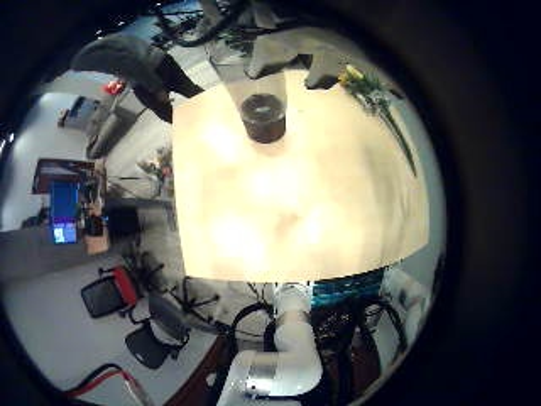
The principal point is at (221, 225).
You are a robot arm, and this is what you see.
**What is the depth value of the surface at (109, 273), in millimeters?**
Looks like 1406 mm.

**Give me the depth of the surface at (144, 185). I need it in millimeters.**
1500 mm.

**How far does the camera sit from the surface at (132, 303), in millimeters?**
Close to 1160 mm.

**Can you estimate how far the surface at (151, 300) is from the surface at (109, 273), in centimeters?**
I get 109 cm.

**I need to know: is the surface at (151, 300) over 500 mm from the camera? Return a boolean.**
true

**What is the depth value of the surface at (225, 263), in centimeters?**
Roughly 40 cm from the viewpoint.

